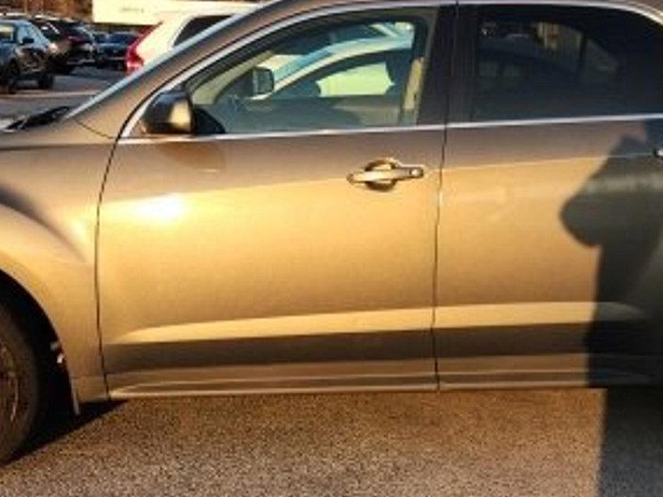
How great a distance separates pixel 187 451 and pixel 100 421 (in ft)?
1.72

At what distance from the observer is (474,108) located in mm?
3689

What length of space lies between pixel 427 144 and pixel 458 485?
1.27 meters

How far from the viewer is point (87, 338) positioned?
3.72 m

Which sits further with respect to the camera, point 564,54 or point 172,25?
point 172,25

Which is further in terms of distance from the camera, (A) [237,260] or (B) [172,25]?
(B) [172,25]

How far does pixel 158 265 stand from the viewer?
3662mm

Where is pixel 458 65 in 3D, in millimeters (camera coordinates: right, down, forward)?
(475, -684, 3726)

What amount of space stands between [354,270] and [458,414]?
3.62 feet

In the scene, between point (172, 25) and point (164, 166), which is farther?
point (172, 25)

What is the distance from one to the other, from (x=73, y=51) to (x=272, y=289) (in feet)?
104

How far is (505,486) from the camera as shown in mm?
3724

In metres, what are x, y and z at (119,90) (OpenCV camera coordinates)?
(-0.78, -0.59, 3.82)

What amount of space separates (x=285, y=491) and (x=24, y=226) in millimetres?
1325

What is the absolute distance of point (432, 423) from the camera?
4326 mm

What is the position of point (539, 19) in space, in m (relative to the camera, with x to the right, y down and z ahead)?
(0.79, -0.87, 3.75)

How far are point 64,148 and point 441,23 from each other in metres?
1.46

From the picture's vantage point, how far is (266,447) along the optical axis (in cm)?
412

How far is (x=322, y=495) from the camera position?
3695mm

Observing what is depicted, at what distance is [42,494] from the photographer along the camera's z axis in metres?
3.76

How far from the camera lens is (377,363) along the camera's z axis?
376 centimetres
